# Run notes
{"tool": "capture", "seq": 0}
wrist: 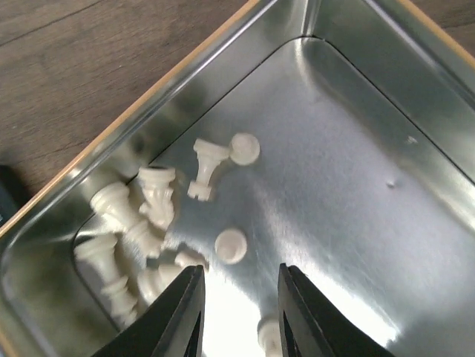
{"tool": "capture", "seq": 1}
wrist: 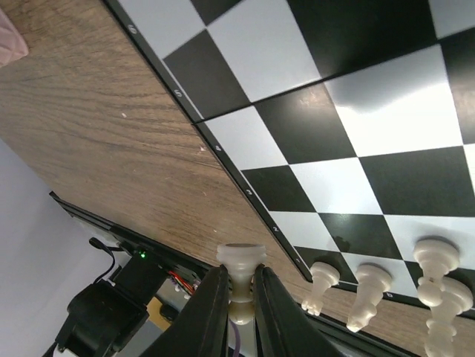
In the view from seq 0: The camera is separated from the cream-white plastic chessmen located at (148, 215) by 14.4 centimeters.
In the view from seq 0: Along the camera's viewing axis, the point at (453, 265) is 13.4 centimeters out.
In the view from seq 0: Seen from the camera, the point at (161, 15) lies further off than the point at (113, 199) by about 2.8 centimeters.
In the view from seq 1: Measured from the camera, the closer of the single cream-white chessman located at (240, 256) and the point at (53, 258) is the single cream-white chessman located at (240, 256).
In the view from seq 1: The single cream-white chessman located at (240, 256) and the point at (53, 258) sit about 68.4 centimeters from each other.
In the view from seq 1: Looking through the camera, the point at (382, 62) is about 8.0 centimeters away.
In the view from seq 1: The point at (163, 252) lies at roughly 41.3 centimeters from the camera.
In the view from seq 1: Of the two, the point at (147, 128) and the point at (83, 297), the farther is the point at (83, 297).
